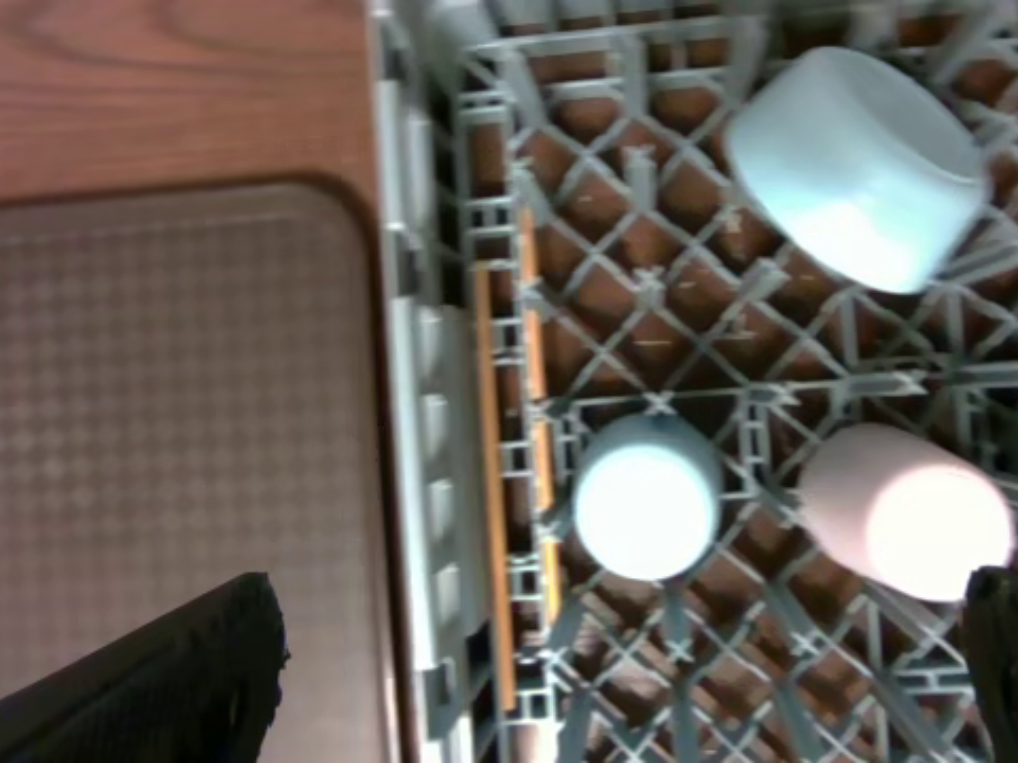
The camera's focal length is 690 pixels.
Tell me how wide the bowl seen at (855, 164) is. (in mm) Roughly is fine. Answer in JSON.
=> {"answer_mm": 106}
